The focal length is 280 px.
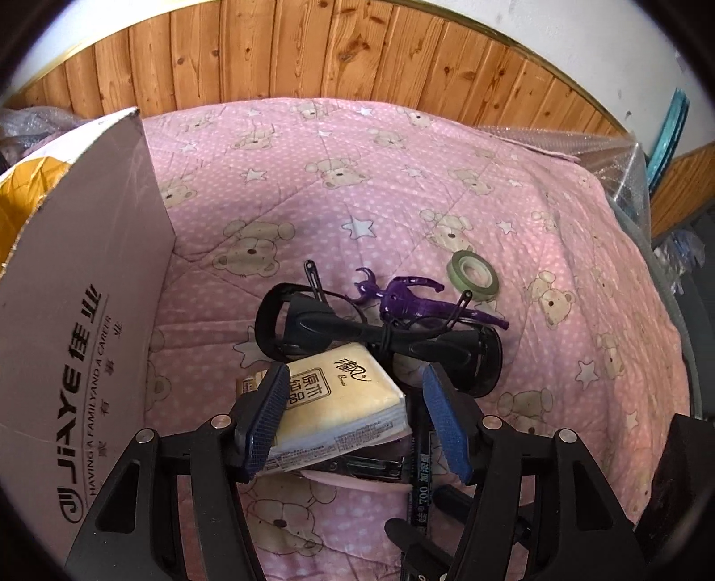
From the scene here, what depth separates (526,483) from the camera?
0.433 feet

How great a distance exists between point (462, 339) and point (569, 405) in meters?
0.14

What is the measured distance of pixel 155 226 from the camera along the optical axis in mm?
149

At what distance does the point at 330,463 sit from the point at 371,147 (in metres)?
0.34

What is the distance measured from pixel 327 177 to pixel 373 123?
0.601ft

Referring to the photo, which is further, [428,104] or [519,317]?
[428,104]

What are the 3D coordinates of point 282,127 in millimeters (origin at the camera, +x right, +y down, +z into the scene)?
(-98, -231, 318)

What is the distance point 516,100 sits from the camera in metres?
0.39

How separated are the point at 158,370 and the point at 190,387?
0.03m

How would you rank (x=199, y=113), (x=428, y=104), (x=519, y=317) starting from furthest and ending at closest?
(x=428, y=104), (x=199, y=113), (x=519, y=317)

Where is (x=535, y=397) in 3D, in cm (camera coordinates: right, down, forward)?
(14.0, 7.8, 16.9)

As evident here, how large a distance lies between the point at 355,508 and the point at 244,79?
22.17 inches

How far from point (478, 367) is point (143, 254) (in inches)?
8.44

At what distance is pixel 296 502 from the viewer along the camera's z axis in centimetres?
11.6

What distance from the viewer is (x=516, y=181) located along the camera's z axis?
1.145 feet

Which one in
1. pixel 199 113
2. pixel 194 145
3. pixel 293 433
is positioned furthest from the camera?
pixel 199 113

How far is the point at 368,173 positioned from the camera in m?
0.28

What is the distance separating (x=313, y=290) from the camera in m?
0.17

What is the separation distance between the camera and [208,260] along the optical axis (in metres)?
0.19

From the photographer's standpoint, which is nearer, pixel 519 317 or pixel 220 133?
pixel 519 317

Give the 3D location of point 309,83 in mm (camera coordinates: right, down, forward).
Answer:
(-76, -365, 367)

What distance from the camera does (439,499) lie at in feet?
0.40

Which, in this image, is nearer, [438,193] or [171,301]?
[171,301]
